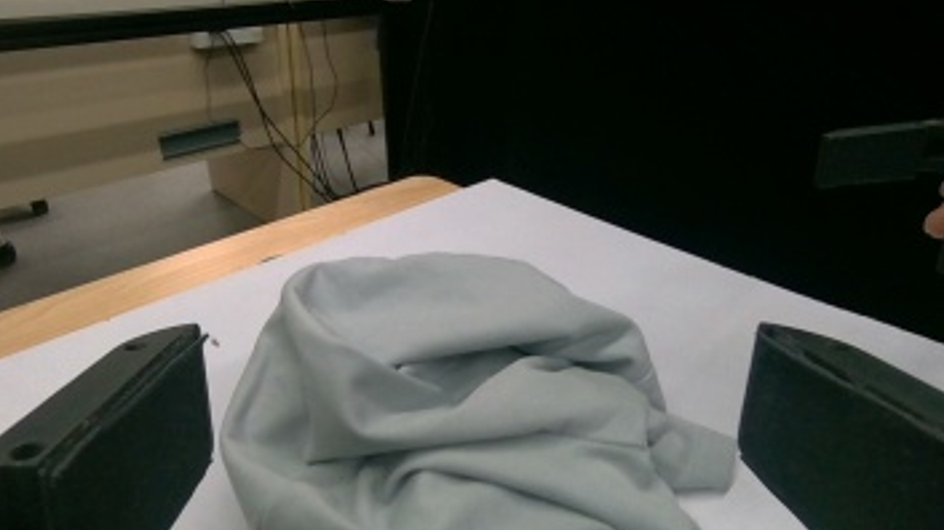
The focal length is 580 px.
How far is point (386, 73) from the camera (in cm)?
140.9
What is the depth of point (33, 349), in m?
0.36
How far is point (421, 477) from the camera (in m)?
0.20
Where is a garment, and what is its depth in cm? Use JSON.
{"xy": [453, 440], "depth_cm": 20.7}
